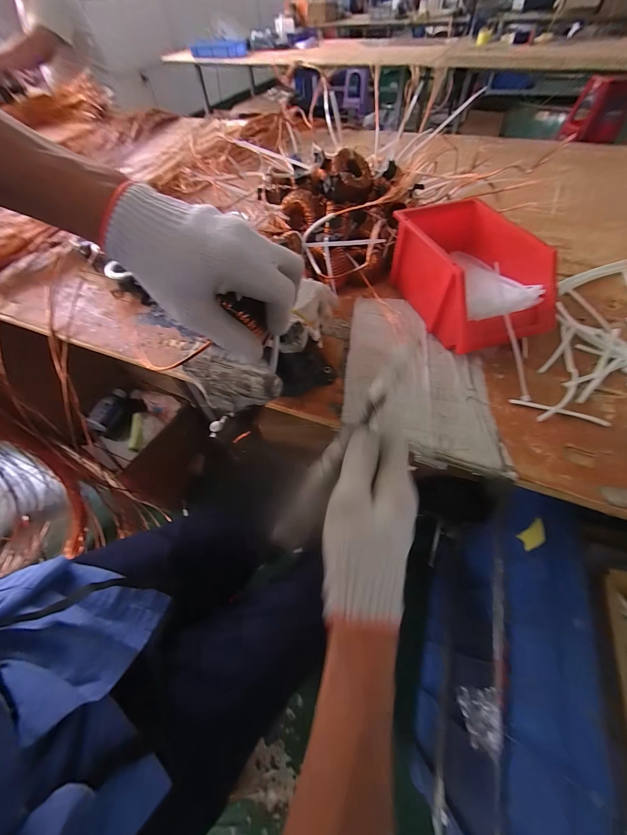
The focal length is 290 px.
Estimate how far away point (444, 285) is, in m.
0.40
